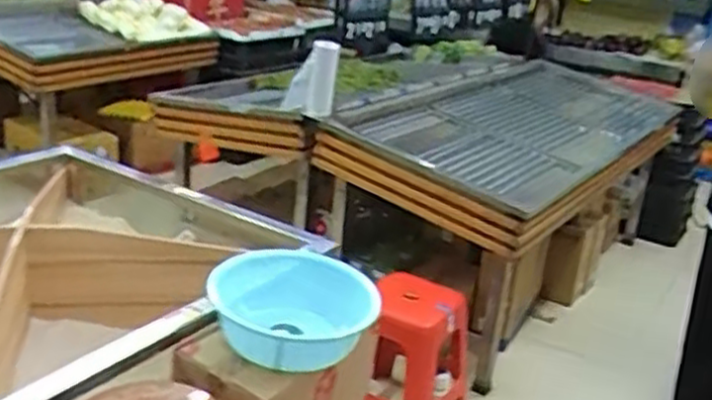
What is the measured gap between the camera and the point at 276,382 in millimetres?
1348

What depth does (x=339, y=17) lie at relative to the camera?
2823 millimetres

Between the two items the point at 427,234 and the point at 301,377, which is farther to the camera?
the point at 427,234

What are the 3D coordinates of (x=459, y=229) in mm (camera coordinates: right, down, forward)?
(373, 105, 2759)

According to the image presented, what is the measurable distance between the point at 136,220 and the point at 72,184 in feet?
0.84

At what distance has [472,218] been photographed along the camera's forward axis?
260.6 cm

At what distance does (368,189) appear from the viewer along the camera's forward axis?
9.413ft

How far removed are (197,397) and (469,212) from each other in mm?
1557

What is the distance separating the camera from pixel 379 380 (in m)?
2.69

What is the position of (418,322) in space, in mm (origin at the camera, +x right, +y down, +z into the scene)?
(203, 394, 2465)

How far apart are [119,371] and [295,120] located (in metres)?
1.59

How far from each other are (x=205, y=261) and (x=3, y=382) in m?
0.49

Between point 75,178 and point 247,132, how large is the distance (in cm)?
84.8

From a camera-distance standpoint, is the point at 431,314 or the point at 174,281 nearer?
the point at 174,281

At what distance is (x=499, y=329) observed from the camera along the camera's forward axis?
8.964ft

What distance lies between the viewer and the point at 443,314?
2.38 m

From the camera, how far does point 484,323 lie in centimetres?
291.6

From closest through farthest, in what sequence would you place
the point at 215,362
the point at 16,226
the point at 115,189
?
the point at 215,362
the point at 16,226
the point at 115,189

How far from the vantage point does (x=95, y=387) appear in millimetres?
1195

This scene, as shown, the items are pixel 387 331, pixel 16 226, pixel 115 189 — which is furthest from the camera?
pixel 387 331

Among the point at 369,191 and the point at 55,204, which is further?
the point at 369,191

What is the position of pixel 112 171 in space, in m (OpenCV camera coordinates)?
(-0.698, -0.081, 2.185)

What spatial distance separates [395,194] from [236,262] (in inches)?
53.02
